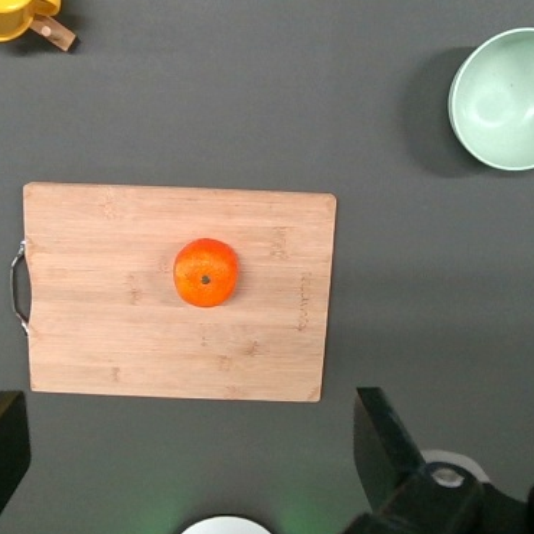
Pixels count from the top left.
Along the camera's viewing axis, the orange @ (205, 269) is 549 millimeters out.
